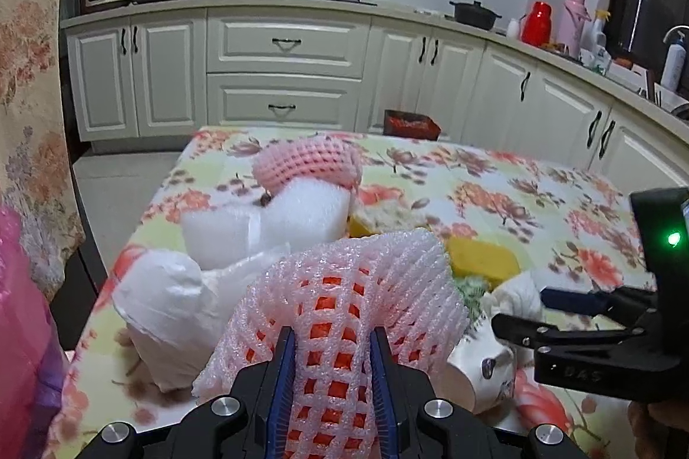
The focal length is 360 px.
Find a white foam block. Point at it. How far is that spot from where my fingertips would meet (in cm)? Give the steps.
Where the fingertips would meet: pixel (333, 345), depth ≈ 13.1 cm
White foam block: pixel (307, 215), depth ≈ 25.9 cm
Ahead = object depth - fingertip depth = 25.9 - 13.1 = 12.8 cm
Right of the fingertips ≈ -1.9 cm
Down from the fingertips ≈ -6.0 cm
Distance = √(ahead² + right² + down²) = √(12.8² + (-1.9)² + (-6.0)²) = 14.3 cm
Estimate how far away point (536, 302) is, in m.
0.237
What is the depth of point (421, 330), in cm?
12.8
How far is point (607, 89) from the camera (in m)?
0.772
